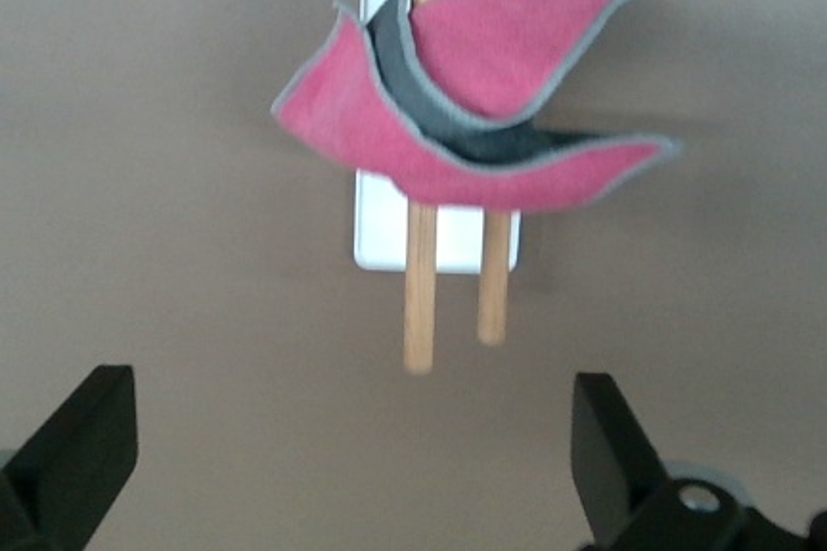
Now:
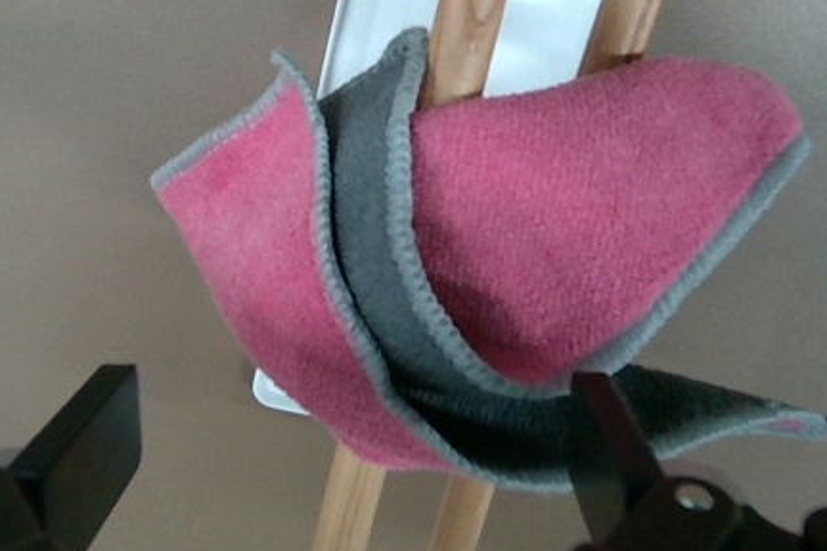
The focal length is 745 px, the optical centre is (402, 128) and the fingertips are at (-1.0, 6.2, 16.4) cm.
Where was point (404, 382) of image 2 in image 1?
[427, 138]
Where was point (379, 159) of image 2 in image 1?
[396, 34]
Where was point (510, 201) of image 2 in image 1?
[464, 42]
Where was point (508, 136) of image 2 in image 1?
[457, 11]
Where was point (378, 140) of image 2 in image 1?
[394, 26]
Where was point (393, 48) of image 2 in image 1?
out of view
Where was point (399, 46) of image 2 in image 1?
out of view
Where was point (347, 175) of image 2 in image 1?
[382, 48]
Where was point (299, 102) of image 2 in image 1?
[352, 25]
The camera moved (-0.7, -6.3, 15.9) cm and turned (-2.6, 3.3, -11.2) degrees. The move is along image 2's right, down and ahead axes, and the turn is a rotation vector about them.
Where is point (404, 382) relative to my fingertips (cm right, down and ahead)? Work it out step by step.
In image 1: (427, 138)
Lens distortion: small
Corrected for the turn = (427, 138) rotated by (2.6, -3.3, 11.2) degrees = (385, 105)
Disparity in y = 105 - 382 = -277 px
Pixels from centre = 105 - 128 = -23 px
Depth = (focal length * move down - pixels from centre * move ahead) / disparity = (745 * (-6.3) - (-23) * 15.9) / (-277) = (-4693.5 - (-365.7)) / (-277) = -4327.8 / (-277) = 15.6 cm
Right of the camera = (x - centre x) * depth / focal length = (404 - 402) * 15.6 / 745 = 0.0 cm
Down from the camera = (y - centre y) * depth / focal length = (382 - 128) * 15.6 / 745 = 5.3 cm
Offset = (right, down, depth) - fingertips = (0.0, 5.3, 15.6) - (-1.0, 6.2, 16.4) = (1.0, -0.9, -0.8) cm
Between the fingers? yes
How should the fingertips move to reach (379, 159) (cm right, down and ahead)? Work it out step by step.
In image 1: (396, 34)
Lens distortion: small
Corrected for the turn = (396, 34) rotated by (2.6, -3.3, 11.2) degrees = (375, -4)
Disparity in y = -4 - 159 = -163 px
Pixels from centre = -4 - 128 = -132 px
Depth = (focal length * move down - pixels from centre * move ahead) / disparity = (745 * (-6.3) - (-132) * 15.9) / (-163) = (-4693.5 - (-2098.8)) / (-163) = -2594.7 / (-163) = 15.9 cm
Right of the camera = (x - centre x) * depth / focal length = (379 - 402) * 15.9 / 745 = -0.5 cm
Down from the camera = (y - centre y) * depth / focal length = (159 - 128) * 15.9 / 745 = 0.7 cm
Offset = (right, down, depth) - fingertips = (-0.5, 0.7, 15.9) - (-1.0, 6.2, 16.4) = (0.5, -5.5, -0.5) cm
Between the fingers? no
